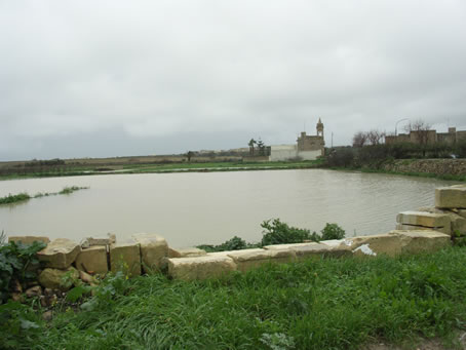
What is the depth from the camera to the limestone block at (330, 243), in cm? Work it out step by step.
Opposite edges: (319, 242), (344, 240)
Actual size across the view: about 38.2 cm
Size in the image = sqrt((344 - 319)^2 + (242 - 240)^2) = 25 px
Focal length: about 330 px
Depth = focal length * actual size / size in the image = 330 * 38.2 / 25 = 504.2 cm
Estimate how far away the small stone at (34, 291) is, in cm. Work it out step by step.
Opposite edges: (24, 293), (42, 290)
Actual size across the view: about 17.6 cm
Size in the image = sqrt((42 - 24)^2 + (293 - 290)^2) = 18 px
Depth = focal length * actual size / size in the image = 330 * 17.6 / 18 = 322.7 cm
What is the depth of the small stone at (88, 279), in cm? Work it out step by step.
Opposite edges: (79, 272), (97, 282)
Actual size across the view: about 22.6 cm
Size in the image = sqrt((97 - 79)^2 + (282 - 272)^2) = 21 px
Depth = focal length * actual size / size in the image = 330 * 22.6 / 21 = 355.1 cm
